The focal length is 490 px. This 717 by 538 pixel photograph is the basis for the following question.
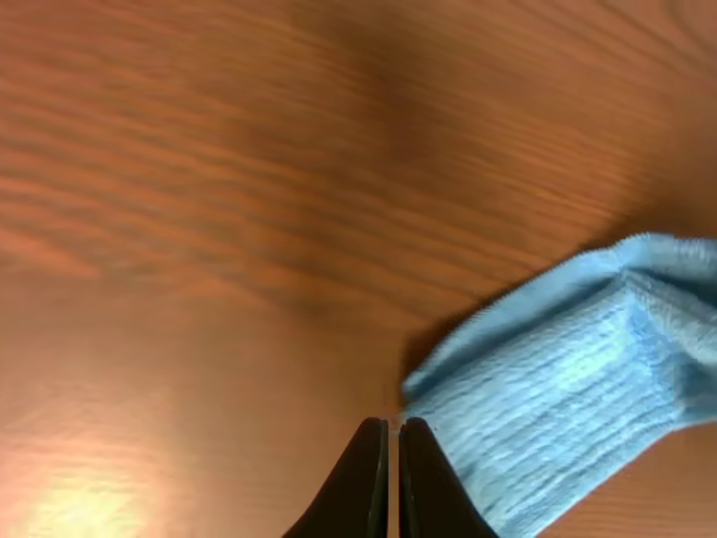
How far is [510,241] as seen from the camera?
268 millimetres

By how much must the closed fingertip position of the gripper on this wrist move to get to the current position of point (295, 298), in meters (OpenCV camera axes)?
(-0.036, -0.020, 0.142)

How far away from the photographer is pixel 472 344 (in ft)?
0.81

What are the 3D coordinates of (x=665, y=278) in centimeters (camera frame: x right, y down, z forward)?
(17.1, 0.5, 25.7)

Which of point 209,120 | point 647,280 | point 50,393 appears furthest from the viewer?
point 647,280

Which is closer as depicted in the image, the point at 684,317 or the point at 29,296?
the point at 29,296

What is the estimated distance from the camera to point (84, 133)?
8.68 inches

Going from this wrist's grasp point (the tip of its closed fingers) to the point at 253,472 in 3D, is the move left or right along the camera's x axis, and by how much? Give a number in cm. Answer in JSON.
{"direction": "left", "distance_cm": 5.4}

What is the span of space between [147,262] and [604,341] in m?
0.23

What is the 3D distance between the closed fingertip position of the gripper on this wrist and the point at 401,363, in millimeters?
154

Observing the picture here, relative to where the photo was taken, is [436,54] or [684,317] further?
[436,54]

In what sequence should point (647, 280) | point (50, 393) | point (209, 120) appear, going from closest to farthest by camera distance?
point (50, 393) → point (209, 120) → point (647, 280)

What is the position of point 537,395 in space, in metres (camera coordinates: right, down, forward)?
(0.091, 0.064, 0.240)

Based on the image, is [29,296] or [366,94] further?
[366,94]

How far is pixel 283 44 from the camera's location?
0.24 meters

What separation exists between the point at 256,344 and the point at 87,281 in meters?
0.08

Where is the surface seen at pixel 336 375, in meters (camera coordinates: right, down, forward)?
(-0.010, 0.052, 0.240)

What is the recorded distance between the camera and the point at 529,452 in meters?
0.24

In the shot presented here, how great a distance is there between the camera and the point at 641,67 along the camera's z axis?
11.84 inches

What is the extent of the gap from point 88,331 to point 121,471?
0.06m

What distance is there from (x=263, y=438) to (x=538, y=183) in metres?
0.20

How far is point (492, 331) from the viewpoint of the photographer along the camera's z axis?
0.25m

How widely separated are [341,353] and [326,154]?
0.10 m

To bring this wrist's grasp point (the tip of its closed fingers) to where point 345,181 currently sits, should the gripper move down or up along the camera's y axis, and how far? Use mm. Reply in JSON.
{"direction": "up", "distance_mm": 78}

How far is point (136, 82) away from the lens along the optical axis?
227mm

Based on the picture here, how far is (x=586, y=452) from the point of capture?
243 mm

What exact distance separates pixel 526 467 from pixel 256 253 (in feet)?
0.55
